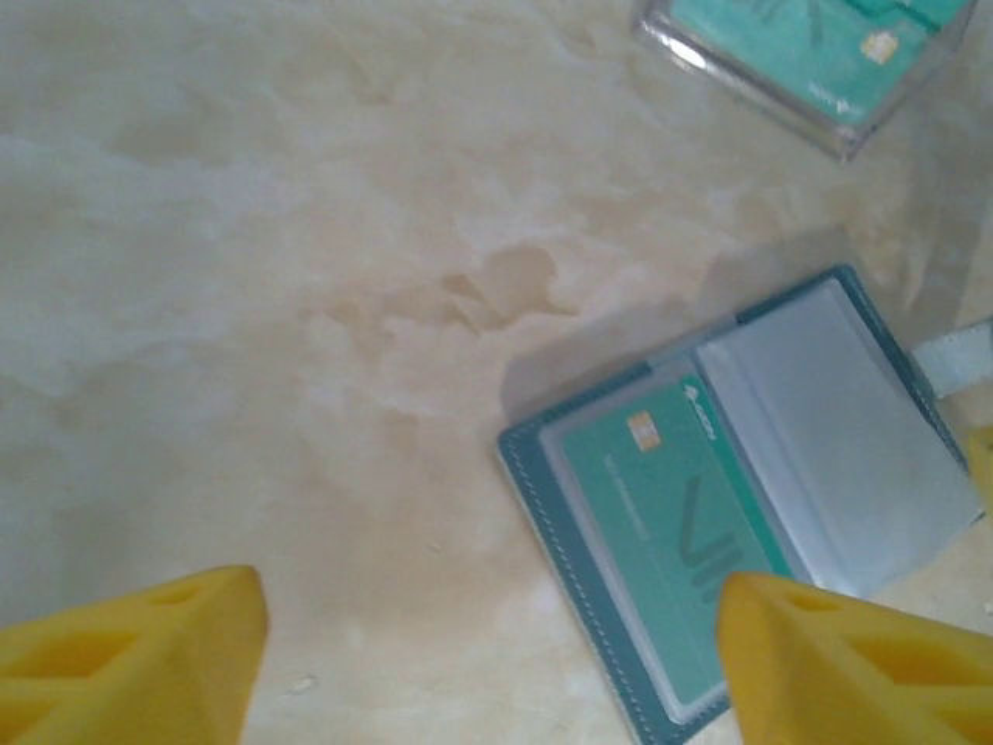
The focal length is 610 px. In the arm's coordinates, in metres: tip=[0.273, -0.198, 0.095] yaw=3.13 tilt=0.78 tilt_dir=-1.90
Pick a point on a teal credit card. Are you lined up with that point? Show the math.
Teal credit card: pixel (680, 530)
Where the gripper would land if lowered vertically: (404, 579)
Offset right in the image ~ 0.081 m
Offset up in the image ~ 0.015 m
Image right, in the arm's axes = (cos(yaw), sin(yaw)) = (cos(3.13), sin(3.13)) = (-1.000, 0.012)
Image up, in the arm's axes = (-sin(yaw), cos(yaw)) = (-0.012, -1.000)
Move = offset right * image right + offset up * image up = 0.081 * (-1.000, 0.012) + 0.015 * (-0.012, -1.000) = (-0.081, -0.014) m
New position = tip + move = (0.273, -0.198) + (-0.081, -0.014) = (0.192, -0.212) m
Length of the move = sqrt((-0.081)**2 + (-0.014)**2) = 0.082 m
Lined up (within 0.02 m)? 0.082 >= 0.02, so no
